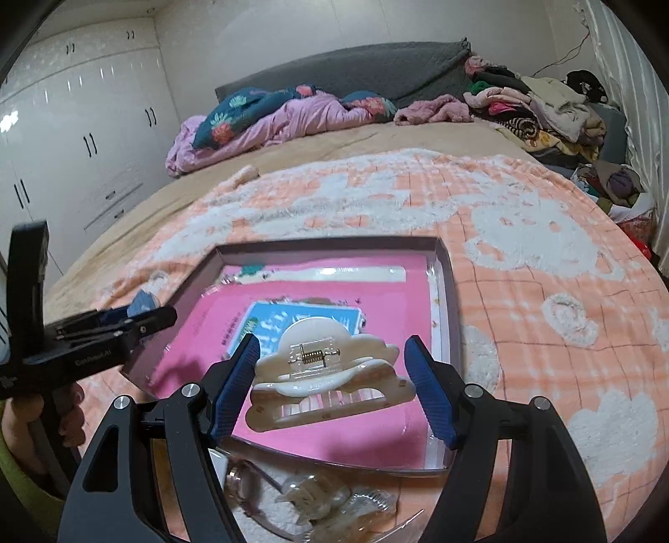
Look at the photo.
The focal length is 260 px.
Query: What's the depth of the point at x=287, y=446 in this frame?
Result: Approximately 0.157 metres.
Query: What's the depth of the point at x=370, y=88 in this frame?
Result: Approximately 1.500 metres.
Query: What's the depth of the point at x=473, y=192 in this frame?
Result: Approximately 0.408 metres.
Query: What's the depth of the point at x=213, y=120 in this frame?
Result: Approximately 1.190 metres.
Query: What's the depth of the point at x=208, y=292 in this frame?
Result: Approximately 0.321 metres.
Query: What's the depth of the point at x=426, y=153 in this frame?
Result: Approximately 0.596 metres.
